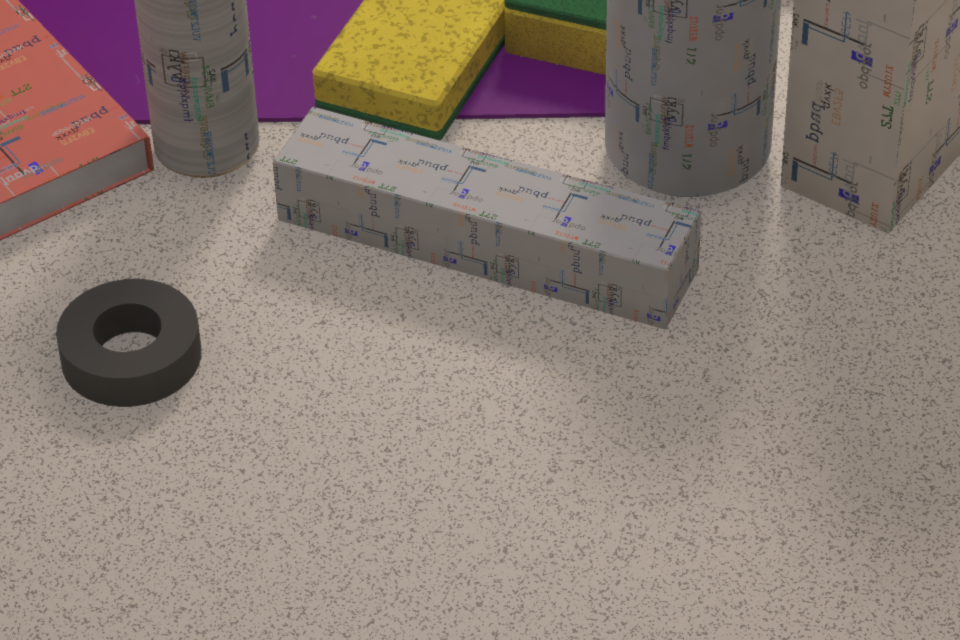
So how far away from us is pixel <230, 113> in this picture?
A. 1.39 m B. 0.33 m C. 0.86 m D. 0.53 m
A. 1.39 m
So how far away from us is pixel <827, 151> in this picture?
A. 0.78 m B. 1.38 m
B. 1.38 m
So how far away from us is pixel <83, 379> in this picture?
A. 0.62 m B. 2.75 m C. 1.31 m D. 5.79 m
C. 1.31 m
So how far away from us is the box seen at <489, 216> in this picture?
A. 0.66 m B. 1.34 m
B. 1.34 m
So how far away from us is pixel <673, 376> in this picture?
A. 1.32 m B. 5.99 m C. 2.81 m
A. 1.32 m
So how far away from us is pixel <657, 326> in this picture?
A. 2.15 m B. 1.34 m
B. 1.34 m
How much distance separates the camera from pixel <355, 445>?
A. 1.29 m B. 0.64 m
A. 1.29 m
